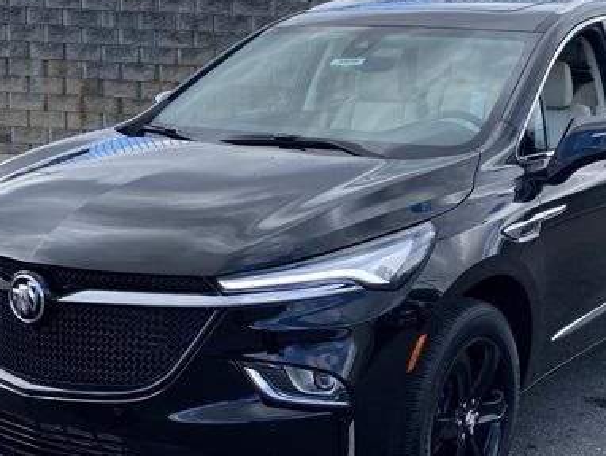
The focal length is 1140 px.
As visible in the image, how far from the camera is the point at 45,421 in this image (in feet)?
10.9

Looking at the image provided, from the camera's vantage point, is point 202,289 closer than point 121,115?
Yes

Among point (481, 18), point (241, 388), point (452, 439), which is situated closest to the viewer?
point (241, 388)

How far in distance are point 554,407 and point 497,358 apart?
134 centimetres

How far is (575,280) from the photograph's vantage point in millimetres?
4339

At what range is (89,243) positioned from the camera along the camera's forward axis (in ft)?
10.8

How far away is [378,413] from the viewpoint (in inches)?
128

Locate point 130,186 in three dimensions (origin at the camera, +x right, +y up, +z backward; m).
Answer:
(-0.55, 0.13, -3.66)

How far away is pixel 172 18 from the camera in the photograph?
13.3 meters

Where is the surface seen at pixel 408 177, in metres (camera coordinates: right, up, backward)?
(0.33, 0.16, -3.62)

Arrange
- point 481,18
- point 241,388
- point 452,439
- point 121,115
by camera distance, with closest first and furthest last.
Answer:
point 241,388 → point 452,439 → point 481,18 → point 121,115

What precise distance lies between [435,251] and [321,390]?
0.59 m

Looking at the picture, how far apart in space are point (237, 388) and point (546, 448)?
1.87 metres

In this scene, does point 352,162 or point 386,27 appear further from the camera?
point 386,27

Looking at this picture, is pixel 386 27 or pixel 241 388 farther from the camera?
pixel 386 27

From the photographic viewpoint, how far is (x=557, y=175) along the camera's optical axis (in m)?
4.14

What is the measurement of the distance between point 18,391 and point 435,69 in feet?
6.82

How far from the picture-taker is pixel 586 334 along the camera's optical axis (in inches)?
180

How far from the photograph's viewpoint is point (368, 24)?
4.89 m

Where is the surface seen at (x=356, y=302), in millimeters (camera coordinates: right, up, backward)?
(149, -209, -3190)

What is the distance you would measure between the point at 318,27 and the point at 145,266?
7.16ft

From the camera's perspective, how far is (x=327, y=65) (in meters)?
4.74

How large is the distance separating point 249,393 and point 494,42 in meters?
2.05
